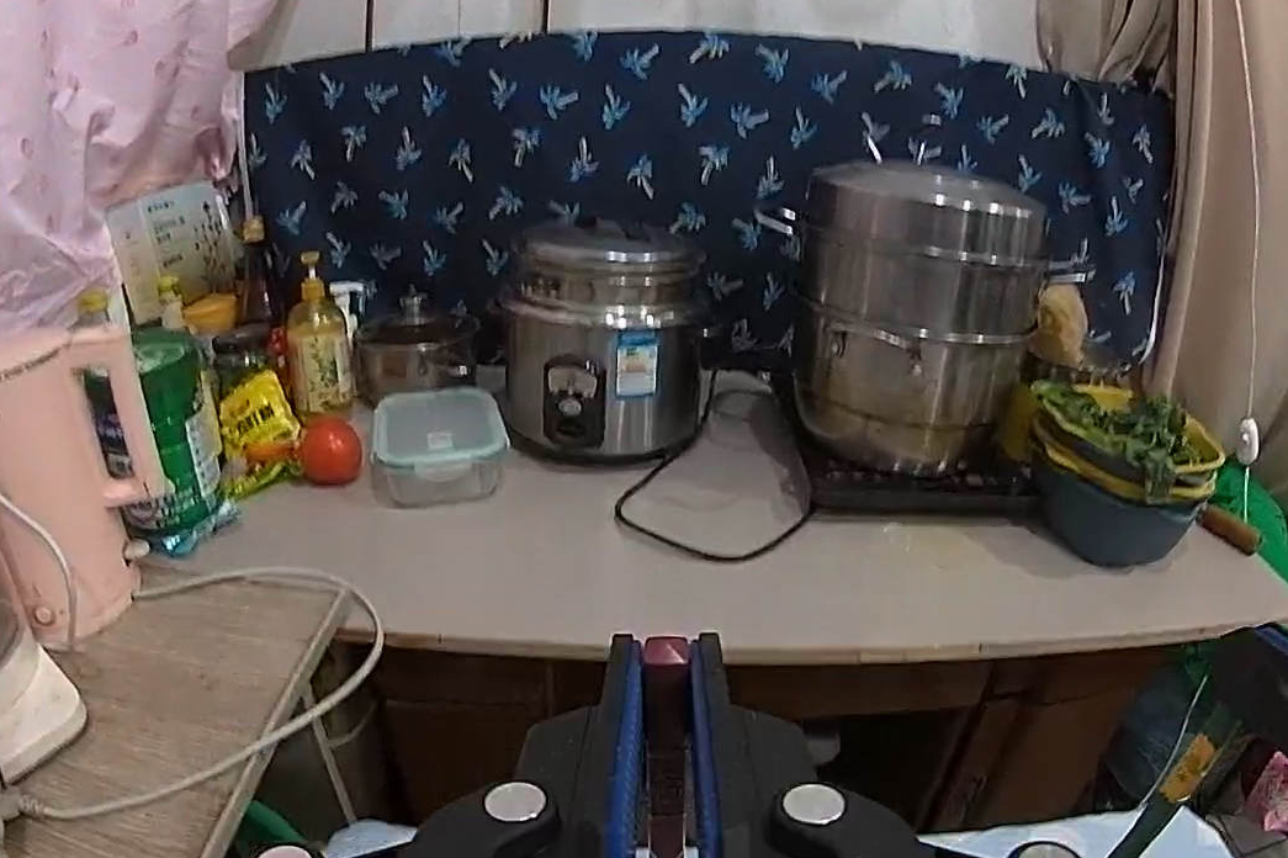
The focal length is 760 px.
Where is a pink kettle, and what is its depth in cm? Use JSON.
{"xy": [48, 485], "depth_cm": 45.5}
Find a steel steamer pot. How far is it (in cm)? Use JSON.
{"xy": [923, 312], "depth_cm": 73.0}
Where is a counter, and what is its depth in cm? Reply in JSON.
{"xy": [788, 571], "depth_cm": 72.9}
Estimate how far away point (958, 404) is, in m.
0.779
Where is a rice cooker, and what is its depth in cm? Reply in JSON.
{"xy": [605, 349], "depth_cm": 82.7}
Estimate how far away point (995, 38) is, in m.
1.030
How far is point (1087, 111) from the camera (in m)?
0.938
